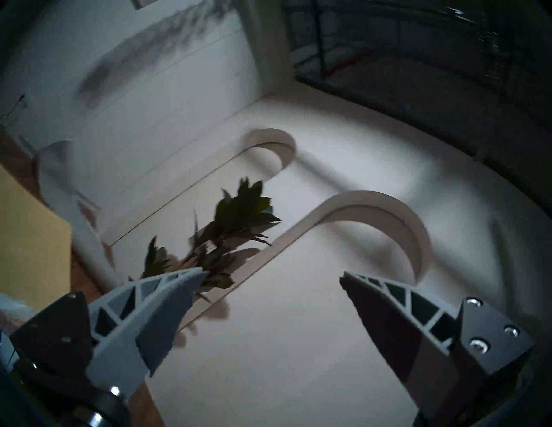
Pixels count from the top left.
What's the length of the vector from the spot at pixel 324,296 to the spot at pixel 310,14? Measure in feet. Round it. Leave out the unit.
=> 10
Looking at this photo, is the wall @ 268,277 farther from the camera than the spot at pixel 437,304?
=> Yep
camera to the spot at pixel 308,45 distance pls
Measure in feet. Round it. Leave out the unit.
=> 8
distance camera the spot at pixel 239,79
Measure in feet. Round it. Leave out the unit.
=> 7
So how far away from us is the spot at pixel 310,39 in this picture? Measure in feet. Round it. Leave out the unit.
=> 8
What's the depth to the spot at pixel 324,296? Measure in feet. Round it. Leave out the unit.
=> 4
